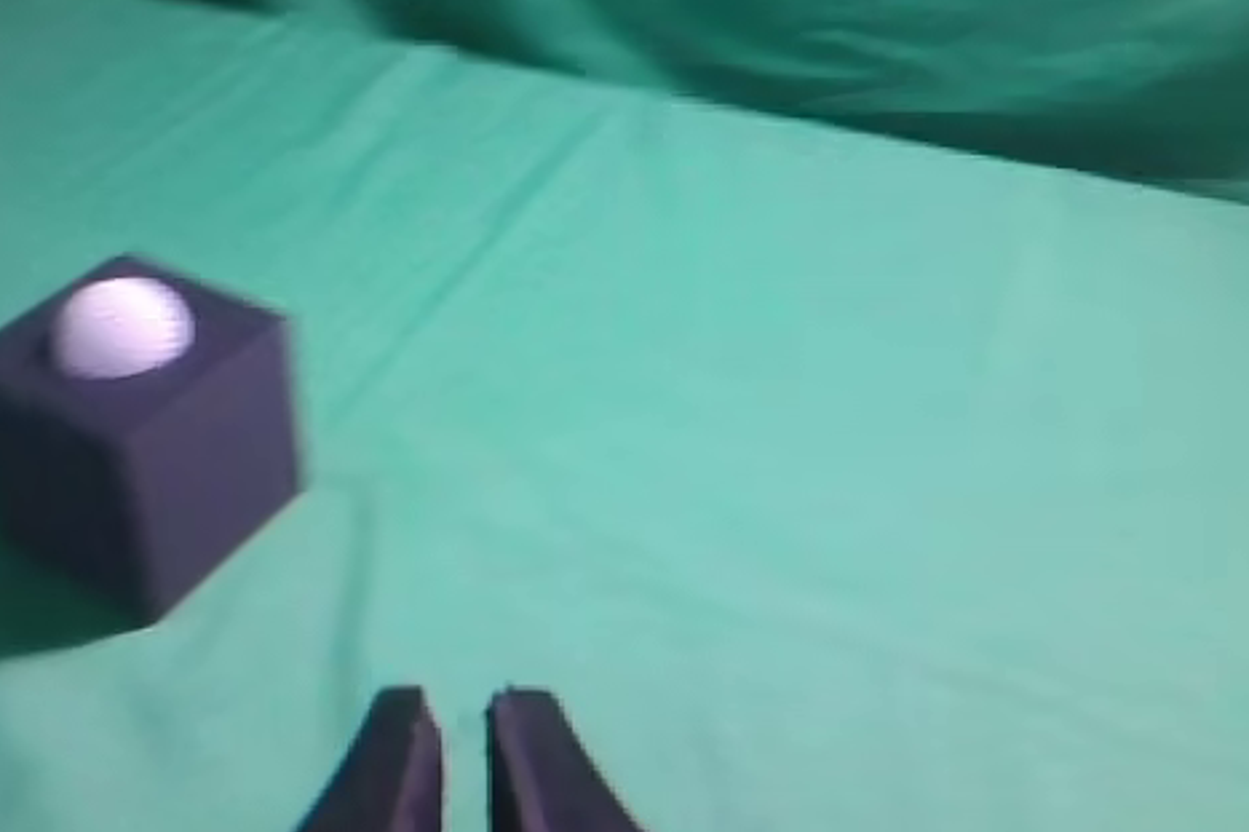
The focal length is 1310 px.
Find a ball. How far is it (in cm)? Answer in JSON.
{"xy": [121, 325], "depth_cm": 41.9}
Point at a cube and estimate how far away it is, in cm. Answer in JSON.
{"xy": [140, 434], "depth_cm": 40.2}
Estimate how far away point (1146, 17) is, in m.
0.609
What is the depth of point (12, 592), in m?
0.456
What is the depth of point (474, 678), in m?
0.418
